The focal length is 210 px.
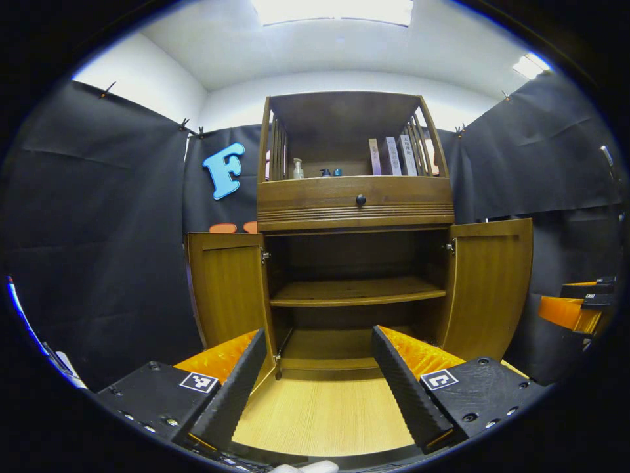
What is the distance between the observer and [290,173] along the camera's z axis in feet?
2.913

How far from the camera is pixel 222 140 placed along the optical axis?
1006 mm

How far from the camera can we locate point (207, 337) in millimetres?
291

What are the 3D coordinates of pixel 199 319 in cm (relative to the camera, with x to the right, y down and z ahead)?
(-19.4, 15.7, 28.9)

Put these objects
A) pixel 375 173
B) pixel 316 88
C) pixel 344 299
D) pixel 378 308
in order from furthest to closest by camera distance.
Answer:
pixel 316 88, pixel 378 308, pixel 375 173, pixel 344 299

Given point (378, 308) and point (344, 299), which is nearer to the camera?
point (344, 299)

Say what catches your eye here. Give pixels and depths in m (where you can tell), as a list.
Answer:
- dark round knob (360,198): 0.497 m
- black cloth wall (101,249)
- small bottle (297,168): 0.840 m
- pale wood floor (324,414)

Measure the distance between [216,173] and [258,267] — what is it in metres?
0.773

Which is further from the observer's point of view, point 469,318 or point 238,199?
point 238,199

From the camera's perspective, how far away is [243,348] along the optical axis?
117 millimetres

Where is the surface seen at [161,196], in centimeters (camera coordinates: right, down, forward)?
(-74.6, -22.0, 80.5)

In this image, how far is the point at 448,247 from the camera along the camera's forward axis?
48.4 cm

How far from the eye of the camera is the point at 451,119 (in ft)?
3.448

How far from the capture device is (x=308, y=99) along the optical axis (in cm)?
59.0

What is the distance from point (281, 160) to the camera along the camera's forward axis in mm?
755

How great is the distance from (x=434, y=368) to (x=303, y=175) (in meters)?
0.868

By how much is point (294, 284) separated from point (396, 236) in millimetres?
477

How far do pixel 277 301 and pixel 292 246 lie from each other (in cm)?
35.6
